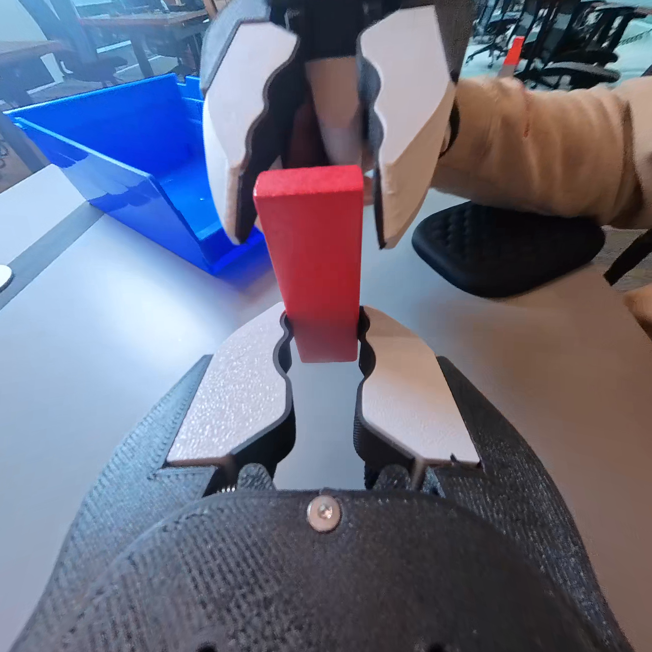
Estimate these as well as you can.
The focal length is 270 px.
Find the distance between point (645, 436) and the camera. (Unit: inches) 6.7
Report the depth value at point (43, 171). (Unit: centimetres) 44.6
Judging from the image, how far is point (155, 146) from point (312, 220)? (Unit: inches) 19.1
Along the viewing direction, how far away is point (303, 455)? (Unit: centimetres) 17.1
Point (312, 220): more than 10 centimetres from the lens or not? No
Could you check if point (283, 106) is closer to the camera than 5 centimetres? No
